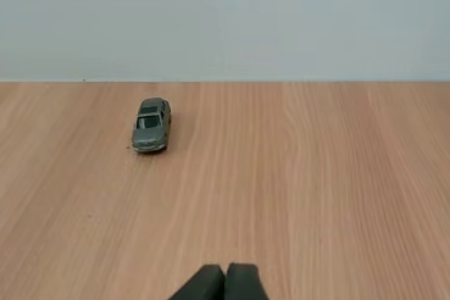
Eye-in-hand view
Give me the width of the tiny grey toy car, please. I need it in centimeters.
2.7 cm

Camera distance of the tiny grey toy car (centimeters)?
38.5 cm

